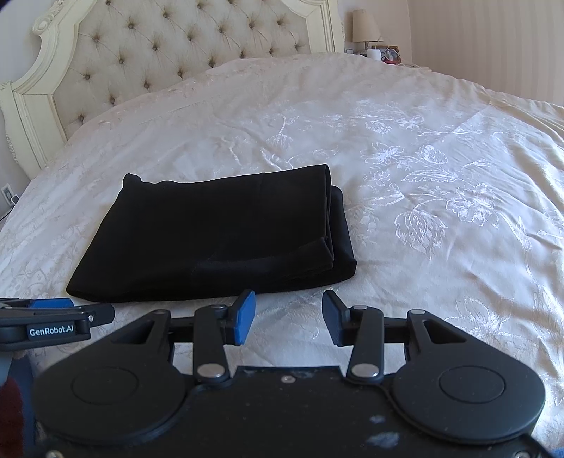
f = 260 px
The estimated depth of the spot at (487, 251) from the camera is 20.1 cm.
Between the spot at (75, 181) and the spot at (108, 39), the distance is 71.9 cm.
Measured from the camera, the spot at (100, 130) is 63.2 cm away.
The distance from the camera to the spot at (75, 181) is 51.6 cm.
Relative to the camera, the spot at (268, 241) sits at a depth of 23.7 cm.
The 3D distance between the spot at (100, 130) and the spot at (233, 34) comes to 78.3 cm.
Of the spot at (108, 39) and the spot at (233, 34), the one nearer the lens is the spot at (108, 39).
